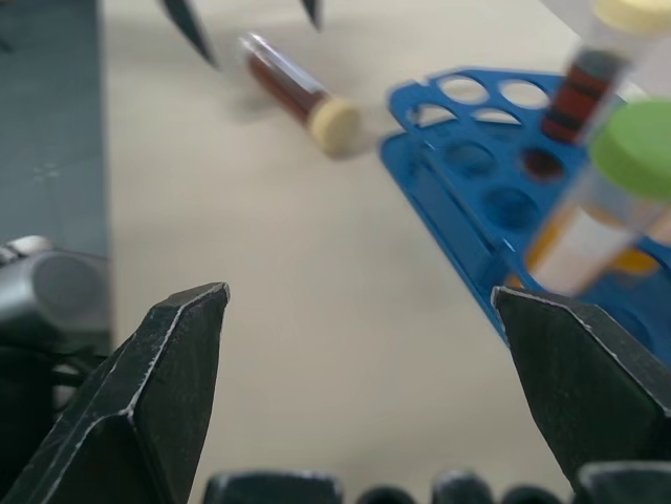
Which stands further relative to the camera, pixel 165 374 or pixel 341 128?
pixel 341 128

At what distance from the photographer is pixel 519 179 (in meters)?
0.211

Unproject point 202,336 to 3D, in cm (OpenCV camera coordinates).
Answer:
(-2.5, 1.7, 8.1)

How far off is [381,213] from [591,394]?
19.0cm

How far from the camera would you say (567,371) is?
7.3cm

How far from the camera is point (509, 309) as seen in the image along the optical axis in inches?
3.69

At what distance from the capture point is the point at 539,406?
82mm

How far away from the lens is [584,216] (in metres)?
0.143

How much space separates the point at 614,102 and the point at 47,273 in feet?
1.245

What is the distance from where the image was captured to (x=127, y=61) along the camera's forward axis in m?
0.321

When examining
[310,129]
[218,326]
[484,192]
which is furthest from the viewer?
[310,129]

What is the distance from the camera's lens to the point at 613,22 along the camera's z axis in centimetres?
17.4

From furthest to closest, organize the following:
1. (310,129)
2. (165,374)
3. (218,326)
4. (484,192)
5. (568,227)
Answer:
(310,129) → (484,192) → (568,227) → (218,326) → (165,374)

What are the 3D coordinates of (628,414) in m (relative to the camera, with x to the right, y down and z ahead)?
(0.044, 0.024, 0.060)

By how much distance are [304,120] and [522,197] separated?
144 mm

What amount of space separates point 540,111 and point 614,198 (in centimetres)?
12.8

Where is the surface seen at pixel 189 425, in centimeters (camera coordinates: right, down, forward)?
(-2.5, 3.0, 7.2)

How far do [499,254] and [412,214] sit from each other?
69mm

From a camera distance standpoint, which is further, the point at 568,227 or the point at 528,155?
the point at 528,155

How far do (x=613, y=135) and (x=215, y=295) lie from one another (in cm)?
12.2

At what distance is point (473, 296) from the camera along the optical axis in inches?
8.84

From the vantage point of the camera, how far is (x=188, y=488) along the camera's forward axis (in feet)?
0.230

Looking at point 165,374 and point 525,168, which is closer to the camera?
point 165,374
